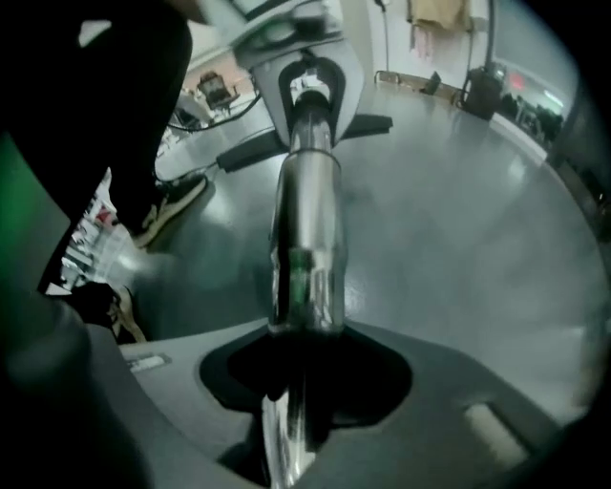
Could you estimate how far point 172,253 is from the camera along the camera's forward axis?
0.885 ft

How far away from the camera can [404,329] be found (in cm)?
13.5

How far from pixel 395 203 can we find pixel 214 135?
1046 millimetres

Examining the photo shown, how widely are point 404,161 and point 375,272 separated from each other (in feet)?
0.88

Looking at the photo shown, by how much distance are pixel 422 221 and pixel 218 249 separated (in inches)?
13.86

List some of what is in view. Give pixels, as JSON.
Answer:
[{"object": "chrome wand", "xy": [306, 239]}, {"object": "black floor nozzle", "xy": [285, 143]}]

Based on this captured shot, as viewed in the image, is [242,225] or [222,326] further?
[242,225]

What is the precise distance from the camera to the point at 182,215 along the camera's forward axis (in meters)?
0.33

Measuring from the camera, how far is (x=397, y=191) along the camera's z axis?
0.725 ft

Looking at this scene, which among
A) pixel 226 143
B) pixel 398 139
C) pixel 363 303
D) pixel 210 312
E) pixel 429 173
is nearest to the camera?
pixel 363 303

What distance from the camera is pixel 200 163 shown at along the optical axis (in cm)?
46.9

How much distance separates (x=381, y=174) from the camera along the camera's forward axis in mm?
247

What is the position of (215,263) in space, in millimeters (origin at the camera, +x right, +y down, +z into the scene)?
(-161, 31, 229)

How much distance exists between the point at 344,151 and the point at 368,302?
0.33m

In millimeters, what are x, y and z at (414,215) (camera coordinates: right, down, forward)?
(174, -49, 195)

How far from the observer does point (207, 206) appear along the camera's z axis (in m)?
0.31

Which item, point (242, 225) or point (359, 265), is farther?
point (242, 225)

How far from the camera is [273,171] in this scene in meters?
0.32
